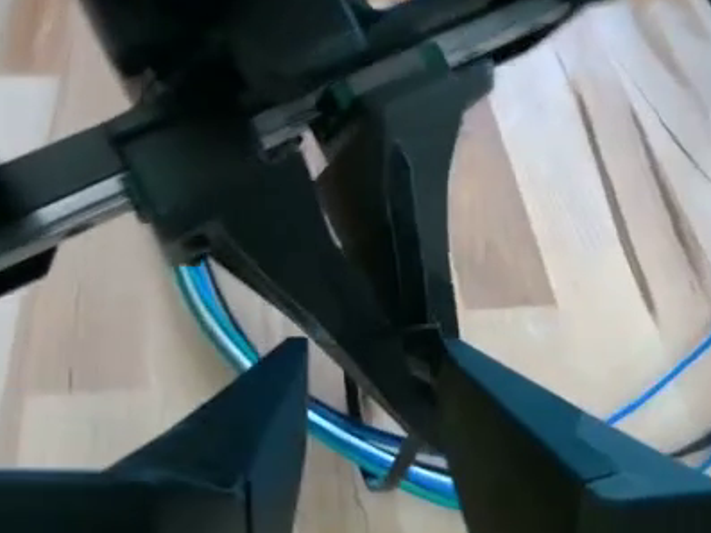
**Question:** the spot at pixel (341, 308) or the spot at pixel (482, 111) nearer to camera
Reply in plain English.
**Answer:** That's the spot at pixel (341, 308).

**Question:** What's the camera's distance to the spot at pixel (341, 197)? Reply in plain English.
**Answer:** Depth: 142 mm.

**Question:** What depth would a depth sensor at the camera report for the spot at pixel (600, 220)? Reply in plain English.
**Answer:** The camera is 297 mm from the spot at pixel (600, 220).

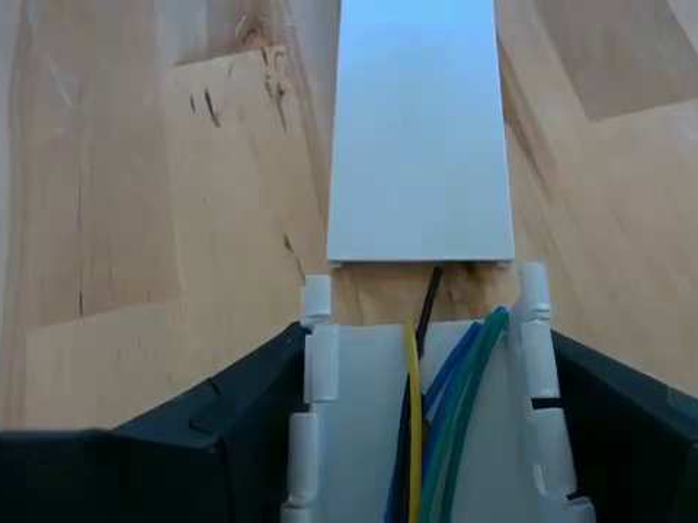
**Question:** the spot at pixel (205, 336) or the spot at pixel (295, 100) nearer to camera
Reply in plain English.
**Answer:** That's the spot at pixel (205, 336).

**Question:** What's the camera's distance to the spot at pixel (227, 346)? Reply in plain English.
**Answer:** Depth: 129 mm.

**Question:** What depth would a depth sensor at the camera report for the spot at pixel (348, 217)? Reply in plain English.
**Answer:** The camera is 130 mm from the spot at pixel (348, 217).

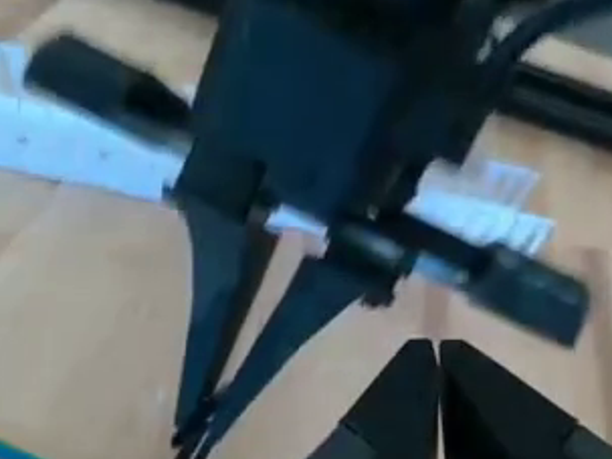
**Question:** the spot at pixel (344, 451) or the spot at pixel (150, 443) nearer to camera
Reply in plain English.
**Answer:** That's the spot at pixel (344, 451).

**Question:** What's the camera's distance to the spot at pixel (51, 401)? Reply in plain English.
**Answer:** Depth: 293 mm.

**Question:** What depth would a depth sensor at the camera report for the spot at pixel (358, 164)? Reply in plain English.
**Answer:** The camera is 177 mm from the spot at pixel (358, 164).

